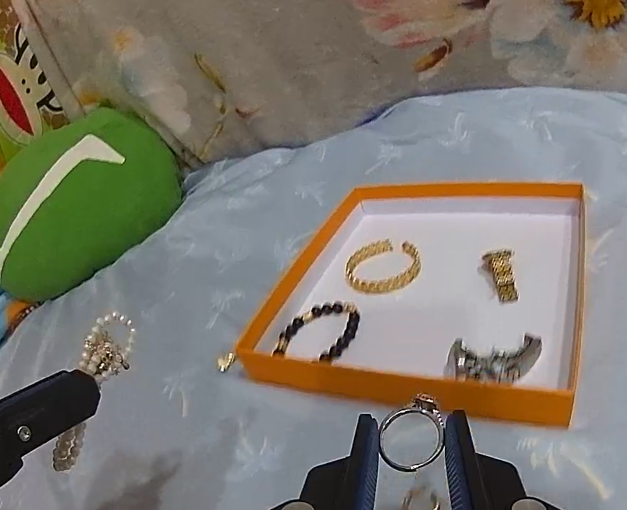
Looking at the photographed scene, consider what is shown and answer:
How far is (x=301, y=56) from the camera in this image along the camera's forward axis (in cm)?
51.6

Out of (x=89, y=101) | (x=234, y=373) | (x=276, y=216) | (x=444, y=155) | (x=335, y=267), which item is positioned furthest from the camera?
(x=89, y=101)

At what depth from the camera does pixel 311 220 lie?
443mm

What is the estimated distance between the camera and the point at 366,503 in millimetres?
82

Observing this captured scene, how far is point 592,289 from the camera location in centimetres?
24.8

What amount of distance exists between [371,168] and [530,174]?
0.572 ft

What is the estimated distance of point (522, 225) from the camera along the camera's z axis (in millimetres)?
328

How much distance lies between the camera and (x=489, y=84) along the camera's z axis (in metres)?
0.47

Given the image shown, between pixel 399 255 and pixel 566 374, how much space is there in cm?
17.4

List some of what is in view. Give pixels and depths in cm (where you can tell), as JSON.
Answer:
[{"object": "orange tray", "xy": [411, 385], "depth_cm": 21.6}, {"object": "silver ring", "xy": [411, 438]}, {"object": "gold bangle", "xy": [381, 267]}, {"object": "dark bead bracelet", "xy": [320, 332]}]

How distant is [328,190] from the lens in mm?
476

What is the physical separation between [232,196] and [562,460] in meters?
0.45

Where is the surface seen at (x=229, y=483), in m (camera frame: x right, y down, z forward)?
(-0.054, 0.128, 0.229)

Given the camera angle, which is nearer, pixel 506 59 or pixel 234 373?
pixel 234 373

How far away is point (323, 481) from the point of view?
0.09 meters

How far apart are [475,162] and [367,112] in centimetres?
20.1

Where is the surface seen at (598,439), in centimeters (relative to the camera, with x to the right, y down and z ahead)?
(13.7, 8.9, 16.8)

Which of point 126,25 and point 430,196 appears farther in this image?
point 126,25
